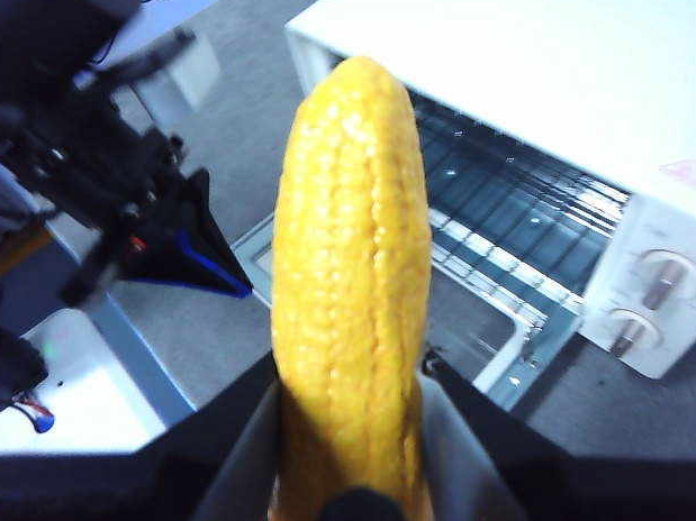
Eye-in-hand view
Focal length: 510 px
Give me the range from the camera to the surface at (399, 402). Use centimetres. 10.0 cm
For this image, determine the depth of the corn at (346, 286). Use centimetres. 9.8 cm
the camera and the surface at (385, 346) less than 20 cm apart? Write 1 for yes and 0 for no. 1
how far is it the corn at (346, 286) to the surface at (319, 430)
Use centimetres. 2.9 cm
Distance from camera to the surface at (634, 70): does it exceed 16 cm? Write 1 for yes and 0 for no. 1
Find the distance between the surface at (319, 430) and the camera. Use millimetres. 100 mm
